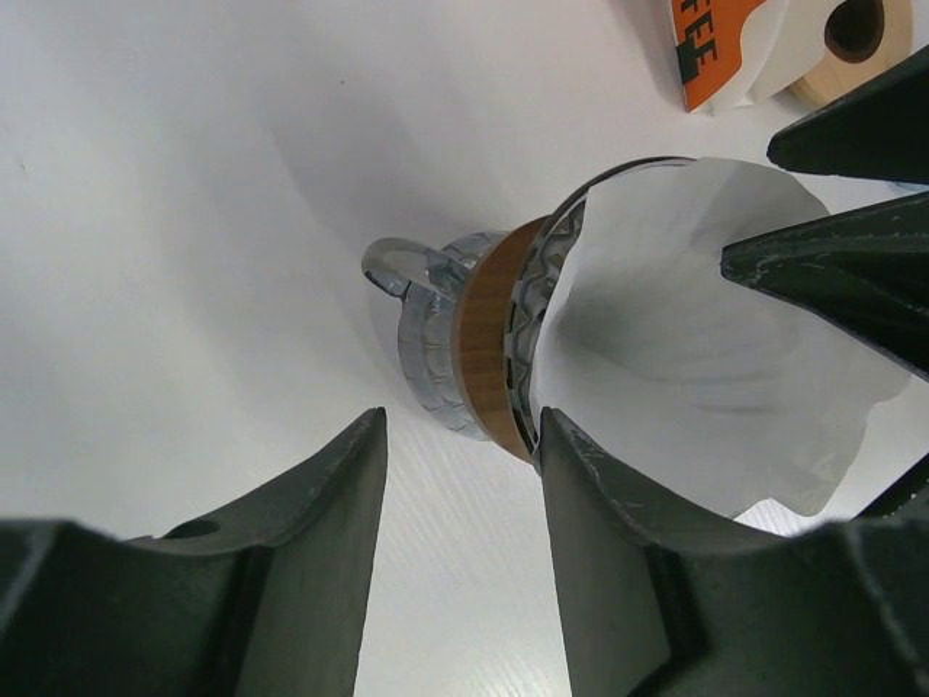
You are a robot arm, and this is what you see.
### To get my fingers lined up with the orange packet @ <726, 42>, which way and how far do I move sideways?
1) right 14.7 centimeters 2) left 14.7 centimeters
1

### To get my fingers lined up with the paper roll @ <849, 31>, which way and how far do I move sideways?
1) right 26.1 centimeters 2) left 26.1 centimeters
1

### Along the approach direction, how far must the gripper still advance to reach the paper roll @ <849, 31>?
1) 22.6 centimeters 2) 15.6 centimeters 3) 32.9 centimeters
3

